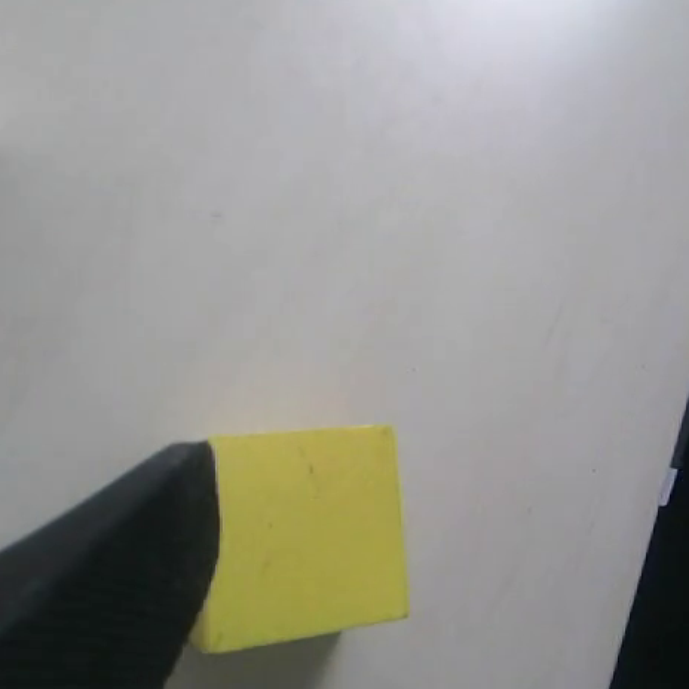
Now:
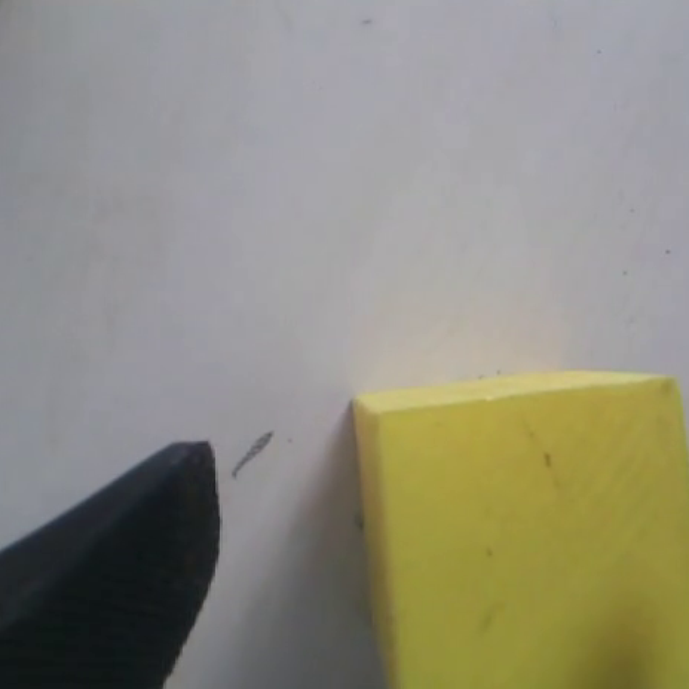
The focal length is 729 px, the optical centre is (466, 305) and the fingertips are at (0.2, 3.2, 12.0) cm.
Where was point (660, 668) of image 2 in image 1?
[373, 600]
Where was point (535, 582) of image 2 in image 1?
[298, 543]
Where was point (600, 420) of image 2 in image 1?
[344, 448]
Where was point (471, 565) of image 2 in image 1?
[259, 531]
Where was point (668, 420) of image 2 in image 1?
[385, 450]
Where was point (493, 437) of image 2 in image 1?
[279, 454]
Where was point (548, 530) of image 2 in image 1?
[309, 512]
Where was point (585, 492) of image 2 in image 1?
[333, 490]
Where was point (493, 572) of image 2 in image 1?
[272, 537]
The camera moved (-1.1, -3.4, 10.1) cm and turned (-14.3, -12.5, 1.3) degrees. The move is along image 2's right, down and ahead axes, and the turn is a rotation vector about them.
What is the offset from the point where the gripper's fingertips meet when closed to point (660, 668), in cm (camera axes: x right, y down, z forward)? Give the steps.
Match in image 1: (373, 600)
Lens distortion: small
Corrected for the turn = (373, 600) rotated by (14.3, 12.5, -1.3) degrees = (539, 403)
Disparity in y = 403 - 668 = -265 px
Pixels from centre = 403 - 305 = 98 px
Depth = (focal length * move down - pixels from centre * move ahead) / disparity = (729 * (-3.4) - 98 * 10.1) / (-265) = (-2478.6 - 989.8) / (-265) = -3468.4 / (-265) = 13.1 cm
Right of the camera ≈ 3.4 cm
Down from the camera ≈ 6.4 cm
From the fingertips = (right, down, depth) - fingertips = (3.4, 6.4, 13.1) - (0.2, 3.2, 12.0) = (3.2, 3.2, 1.1) cm
Is that point where the fingertips would close? no
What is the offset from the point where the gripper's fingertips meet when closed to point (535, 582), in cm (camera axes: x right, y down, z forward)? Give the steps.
Match in image 1: (298, 543)
Lens distortion: small
Corrected for the turn = (298, 543) rotated by (14.3, 12.5, -1.3) degrees = (468, 351)
Disparity in y = 351 - 582 = -231 px
Pixels from centre = 351 - 305 = 46 px
Depth = (focal length * move down - pixels from centre * move ahead) / disparity = (729 * (-3.4) - 46 * 10.1) / (-231) = (-2478.6 - 464.6) / (-231) = -2943.2 / (-231) = 12.7 cm
Right of the camera = (x - centre x) * depth / focal length = (535 - 466) * 12.7 / 729 = 1.2 cm
Down from the camera = (y - centre y) * depth / focal length = (582 - 305) * 12.7 / 729 = 4.8 cm
From the fingertips = (right, down, depth) - fingertips = (1.2, 4.8, 12.7) - (0.2, 3.2, 12.0) = (1.0, 1.6, 0.7) cm
Is that point where the fingertips would close? maybe
